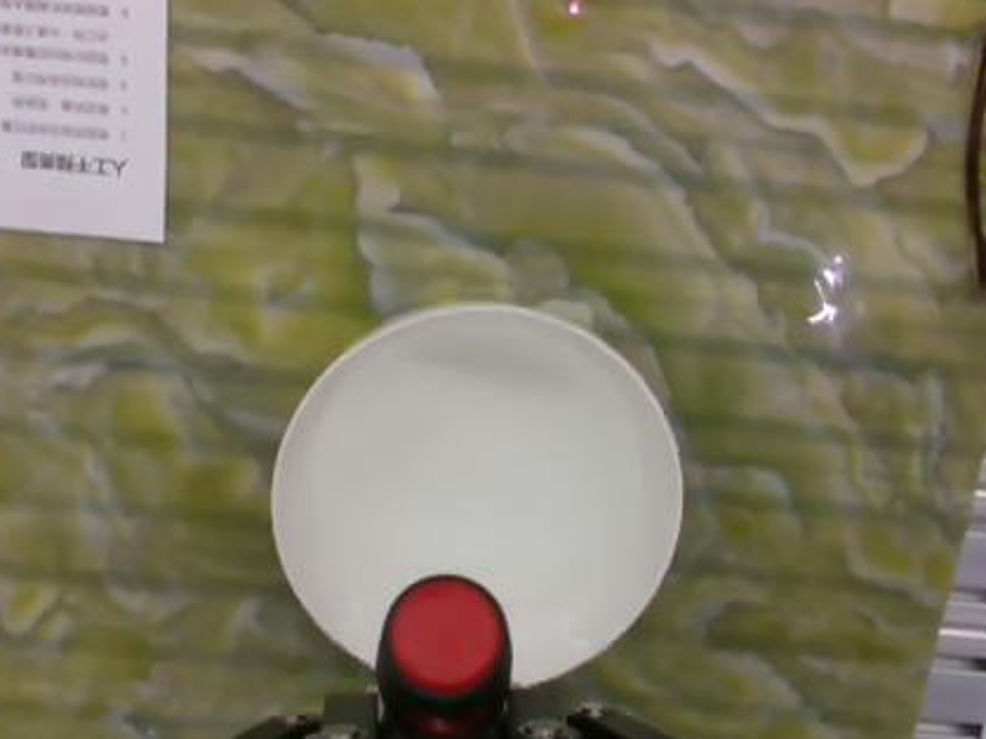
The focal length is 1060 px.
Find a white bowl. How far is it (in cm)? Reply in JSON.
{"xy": [481, 467], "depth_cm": 53.2}
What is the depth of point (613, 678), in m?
0.582
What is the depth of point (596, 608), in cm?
50.1
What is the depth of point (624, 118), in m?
0.514
